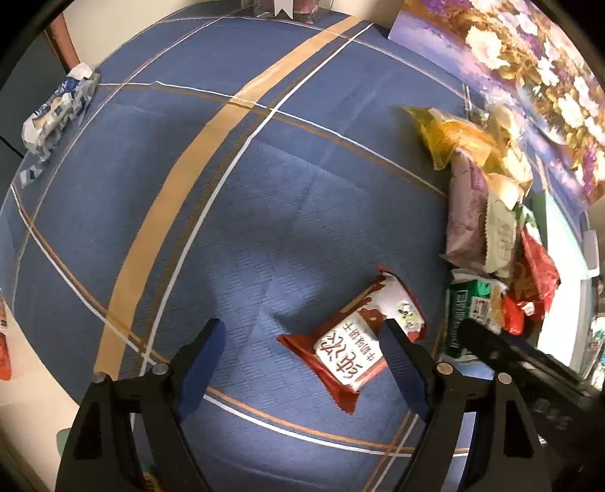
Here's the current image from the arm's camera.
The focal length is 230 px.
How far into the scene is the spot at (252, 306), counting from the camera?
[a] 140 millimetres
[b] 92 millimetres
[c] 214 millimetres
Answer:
[a] 140 millimetres
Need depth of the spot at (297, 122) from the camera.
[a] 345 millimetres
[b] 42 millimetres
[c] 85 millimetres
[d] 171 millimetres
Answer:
[d] 171 millimetres
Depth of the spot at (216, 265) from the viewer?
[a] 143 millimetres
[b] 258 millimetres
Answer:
[a] 143 millimetres
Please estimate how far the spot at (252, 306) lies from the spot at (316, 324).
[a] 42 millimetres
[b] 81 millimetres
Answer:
[a] 42 millimetres
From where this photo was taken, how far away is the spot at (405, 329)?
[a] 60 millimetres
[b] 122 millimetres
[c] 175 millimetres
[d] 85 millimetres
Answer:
[b] 122 millimetres
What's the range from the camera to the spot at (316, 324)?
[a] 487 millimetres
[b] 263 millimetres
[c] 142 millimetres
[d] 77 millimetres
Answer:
[c] 142 millimetres
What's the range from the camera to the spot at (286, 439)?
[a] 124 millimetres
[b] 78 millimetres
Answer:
[a] 124 millimetres
